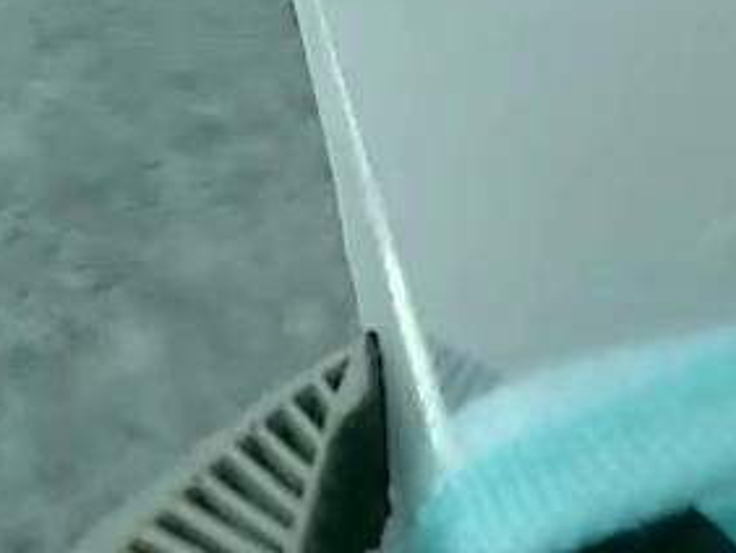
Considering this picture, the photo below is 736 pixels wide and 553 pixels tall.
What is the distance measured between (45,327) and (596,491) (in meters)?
0.135

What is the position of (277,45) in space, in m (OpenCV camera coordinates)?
(-0.017, -0.045, 0.230)

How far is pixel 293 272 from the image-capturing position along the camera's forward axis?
212 millimetres

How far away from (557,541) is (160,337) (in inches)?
4.92

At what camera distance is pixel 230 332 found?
208mm

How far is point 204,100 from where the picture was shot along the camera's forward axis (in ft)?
0.740

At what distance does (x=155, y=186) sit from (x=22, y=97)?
3.1 cm

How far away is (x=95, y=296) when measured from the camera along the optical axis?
0.694 ft

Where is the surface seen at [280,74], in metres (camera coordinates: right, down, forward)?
(-0.017, -0.039, 0.228)

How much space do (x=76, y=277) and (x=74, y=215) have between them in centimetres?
1.2

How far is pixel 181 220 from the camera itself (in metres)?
0.217

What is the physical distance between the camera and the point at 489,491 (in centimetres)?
9.8

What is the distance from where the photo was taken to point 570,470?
97 mm

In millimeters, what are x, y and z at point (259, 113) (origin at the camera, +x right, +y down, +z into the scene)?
(-20, -31, 225)

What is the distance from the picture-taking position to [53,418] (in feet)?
0.668

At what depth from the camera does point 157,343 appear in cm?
20.8
